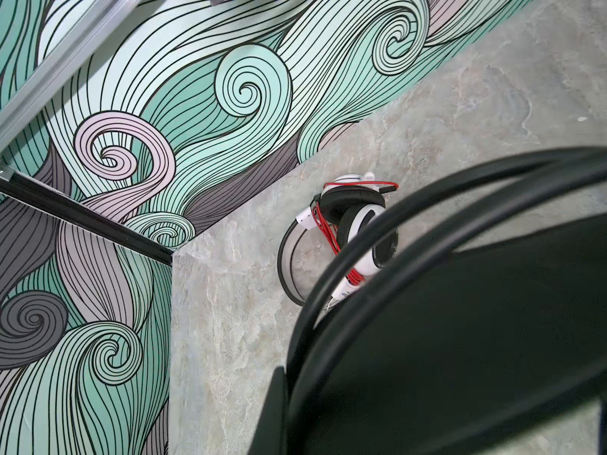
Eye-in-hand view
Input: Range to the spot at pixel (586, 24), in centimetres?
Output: Depth: 43.5 cm.
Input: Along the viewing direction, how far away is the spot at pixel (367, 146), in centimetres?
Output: Close to 53.2 cm.
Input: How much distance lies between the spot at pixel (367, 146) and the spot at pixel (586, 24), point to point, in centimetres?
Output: 36.2 cm or so.
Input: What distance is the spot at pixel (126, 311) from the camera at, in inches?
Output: 21.7 in, roughly.
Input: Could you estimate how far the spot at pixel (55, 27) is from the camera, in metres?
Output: It's 0.347 m away.
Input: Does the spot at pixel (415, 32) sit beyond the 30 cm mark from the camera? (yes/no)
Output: Yes
